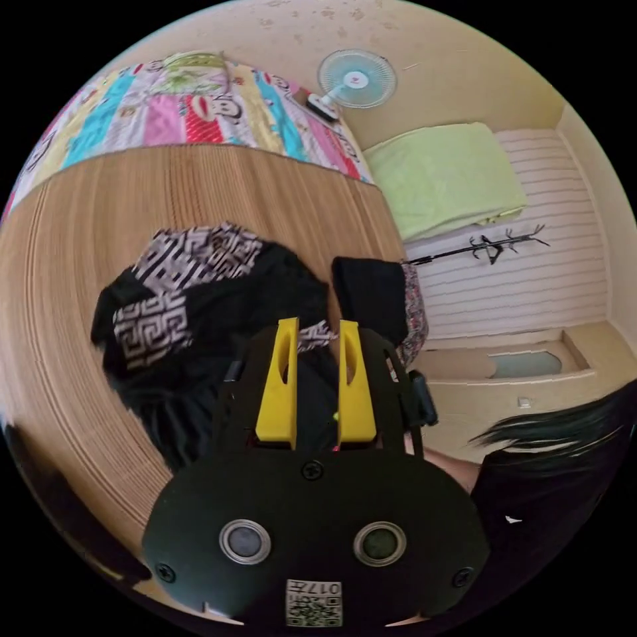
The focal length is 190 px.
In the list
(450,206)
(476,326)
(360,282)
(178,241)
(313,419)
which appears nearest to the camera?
(178,241)

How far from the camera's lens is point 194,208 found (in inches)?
12.08

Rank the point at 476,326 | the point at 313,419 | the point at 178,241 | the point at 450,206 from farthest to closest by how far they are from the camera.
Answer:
1. the point at 476,326
2. the point at 450,206
3. the point at 313,419
4. the point at 178,241

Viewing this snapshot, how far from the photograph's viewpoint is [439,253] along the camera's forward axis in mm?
2064

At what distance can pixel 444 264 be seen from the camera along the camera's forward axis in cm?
208.9

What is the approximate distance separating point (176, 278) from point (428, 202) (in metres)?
2.290

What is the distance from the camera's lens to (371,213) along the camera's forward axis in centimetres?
84.8

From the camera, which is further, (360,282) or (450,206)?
(450,206)

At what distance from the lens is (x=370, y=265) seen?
27.22 inches

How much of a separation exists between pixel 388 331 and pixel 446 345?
2.365 m

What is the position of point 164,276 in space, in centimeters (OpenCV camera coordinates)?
(-29.1, -9.0, 26.4)

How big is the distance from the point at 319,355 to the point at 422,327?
0.789 m

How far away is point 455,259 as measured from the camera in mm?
1973

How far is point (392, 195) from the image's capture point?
1.745 metres

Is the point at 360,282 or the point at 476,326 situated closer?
the point at 360,282

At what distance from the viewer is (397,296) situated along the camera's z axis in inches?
31.37

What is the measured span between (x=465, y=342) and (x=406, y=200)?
6.861 feet

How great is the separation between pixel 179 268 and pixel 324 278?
0.400 meters

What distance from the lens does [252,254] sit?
0.399 meters

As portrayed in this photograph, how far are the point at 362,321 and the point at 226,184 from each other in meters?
0.575

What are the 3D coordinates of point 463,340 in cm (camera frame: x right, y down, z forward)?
(206.3, 22.1, 226.1)

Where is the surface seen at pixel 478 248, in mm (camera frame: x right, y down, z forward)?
(1894, -928, 1678)

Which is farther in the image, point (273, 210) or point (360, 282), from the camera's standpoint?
point (360, 282)
